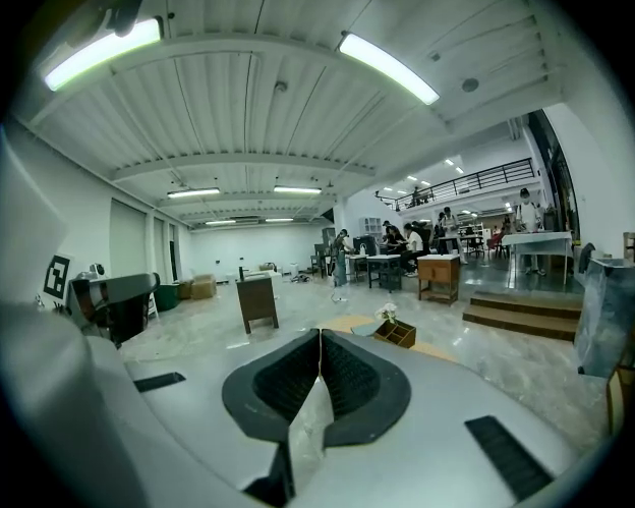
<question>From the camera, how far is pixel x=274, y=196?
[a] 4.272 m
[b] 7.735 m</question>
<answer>a</answer>
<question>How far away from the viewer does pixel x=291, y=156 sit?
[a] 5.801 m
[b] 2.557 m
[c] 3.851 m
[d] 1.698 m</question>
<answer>b</answer>
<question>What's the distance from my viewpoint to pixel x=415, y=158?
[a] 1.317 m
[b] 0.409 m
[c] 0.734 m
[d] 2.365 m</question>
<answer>d</answer>
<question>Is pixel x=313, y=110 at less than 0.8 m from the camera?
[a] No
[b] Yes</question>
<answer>a</answer>
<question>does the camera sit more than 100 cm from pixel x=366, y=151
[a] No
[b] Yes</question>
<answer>b</answer>
